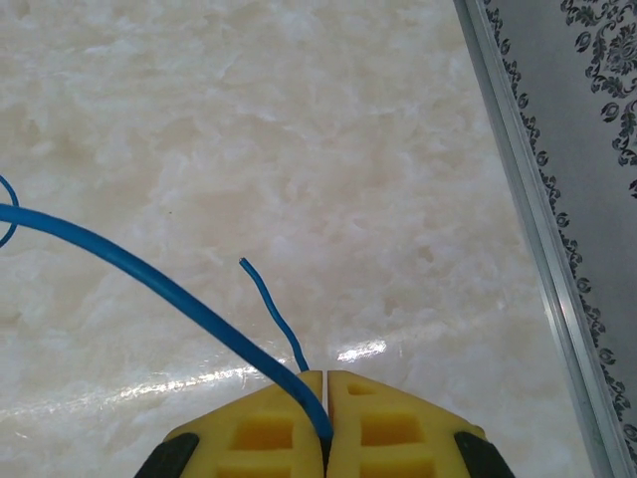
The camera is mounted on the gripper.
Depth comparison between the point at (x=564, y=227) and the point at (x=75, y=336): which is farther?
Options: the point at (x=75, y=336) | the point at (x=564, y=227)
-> the point at (x=564, y=227)
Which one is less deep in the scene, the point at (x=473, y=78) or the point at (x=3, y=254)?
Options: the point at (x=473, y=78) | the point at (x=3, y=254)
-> the point at (x=3, y=254)
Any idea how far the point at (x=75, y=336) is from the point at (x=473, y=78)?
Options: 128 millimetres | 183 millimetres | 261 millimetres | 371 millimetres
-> 371 millimetres
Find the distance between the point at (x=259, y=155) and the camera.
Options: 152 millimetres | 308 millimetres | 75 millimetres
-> 308 millimetres
